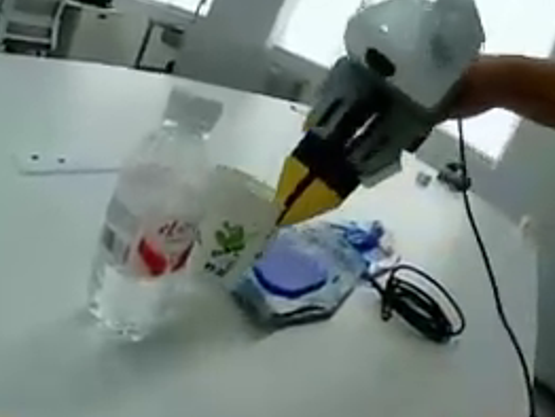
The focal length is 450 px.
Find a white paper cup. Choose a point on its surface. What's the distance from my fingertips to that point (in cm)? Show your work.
Where the fingertips would meet: at (232, 413), depth ≈ 12.4 cm
White paper cup: at (236, 229), depth ≈ 31.6 cm
Ahead = object depth - fingertip depth = 31.6 - 12.4 = 19.2 cm
Right of the fingertips ≈ -0.1 cm
Down from the fingertips ≈ -5.9 cm
Distance = √(ahead² + right² + down²) = √(19.2² + (-0.1)² + (-5.9)²) = 20.1 cm
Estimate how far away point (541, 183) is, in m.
2.014
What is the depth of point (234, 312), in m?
0.390
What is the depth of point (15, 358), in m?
0.249
